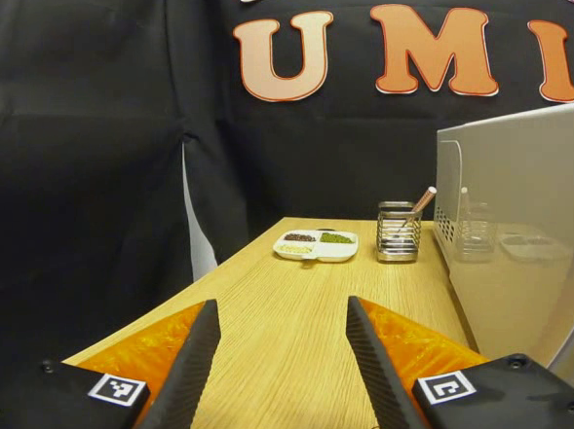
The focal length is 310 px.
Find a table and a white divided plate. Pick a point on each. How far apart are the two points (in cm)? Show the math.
Table: pixel (287, 362), depth ≈ 23.9 cm
White divided plate: pixel (316, 244), depth ≈ 58.5 cm
Difference across the image ≈ 8.0 cm
Depth difference = 58.5 - 23.9 = 34.6 cm
Distance = sqrt(difference across the image^2 + depth difference^2) = sqrt(8.0^2 + 34.6^2) = 35.5 cm
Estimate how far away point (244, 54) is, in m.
0.925
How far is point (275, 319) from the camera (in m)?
0.323
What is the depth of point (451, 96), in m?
0.746
